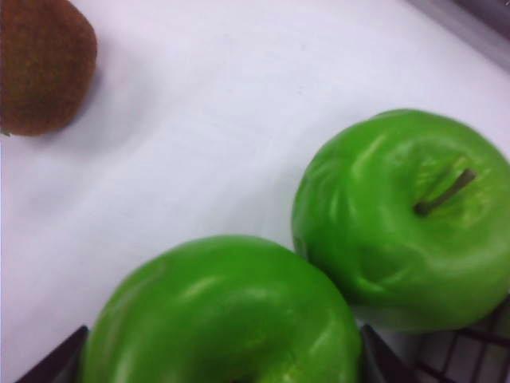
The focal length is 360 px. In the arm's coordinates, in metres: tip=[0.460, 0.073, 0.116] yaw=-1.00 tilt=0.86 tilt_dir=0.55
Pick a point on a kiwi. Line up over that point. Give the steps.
Kiwi: pixel (49, 44)
Where the gripper would land: (225, 331)
Gap right in the picture ~ -0.083 m
Gap up in the picture ~ 0.110 m
Picture right, in the arm's axes = (cos(yaw), sin(yaw)) = (cos(-1.00), sin(-1.00)) = (0.540, -0.841)
Picture up, in the arm's axes = (-sin(yaw), cos(yaw)) = (0.841, 0.540)
Move = gap right * picture right + gap up * picture up = -0.083 * (0.540, -0.841) + 0.110 * (0.841, 0.540) = (0.048, 0.129) m
New position = tip + move = (0.460, 0.073) + (0.048, 0.129) = (0.508, 0.202) m
Length of the move = sqrt(0.048**2 + 0.129**2) = 0.138 m
Lined up before the move (within 0.02 m)? 0.138 >= 0.02, so no
